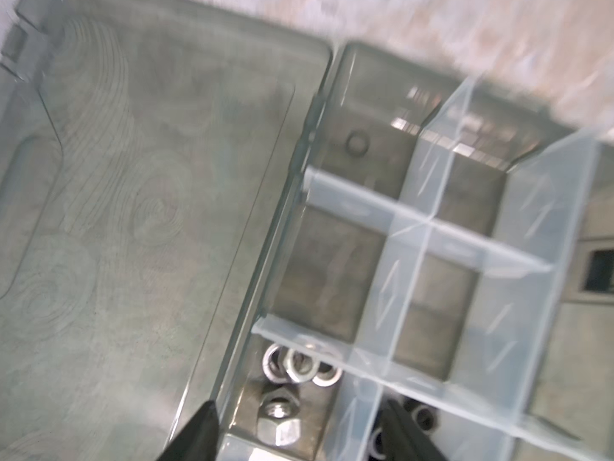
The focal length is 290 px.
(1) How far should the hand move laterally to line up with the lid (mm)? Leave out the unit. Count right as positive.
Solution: -141
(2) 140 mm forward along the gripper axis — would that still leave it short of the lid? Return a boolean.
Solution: False
